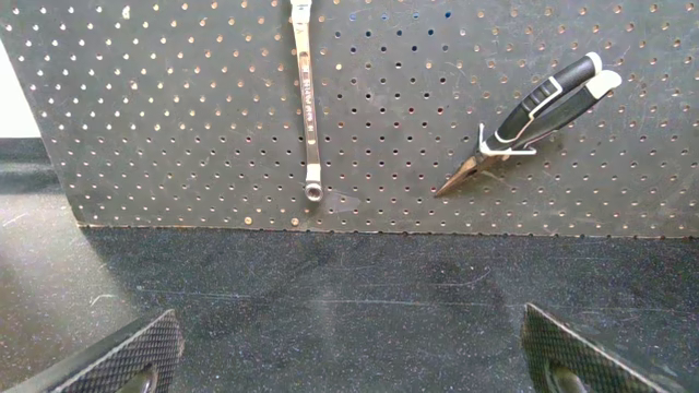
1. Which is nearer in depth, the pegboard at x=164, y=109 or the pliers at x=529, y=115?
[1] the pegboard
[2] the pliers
2
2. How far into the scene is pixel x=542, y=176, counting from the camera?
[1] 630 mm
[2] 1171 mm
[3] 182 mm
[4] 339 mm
4
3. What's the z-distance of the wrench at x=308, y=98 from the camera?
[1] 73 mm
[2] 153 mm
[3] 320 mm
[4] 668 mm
3
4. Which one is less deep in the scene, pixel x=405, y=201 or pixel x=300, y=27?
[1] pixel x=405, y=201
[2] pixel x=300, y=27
2
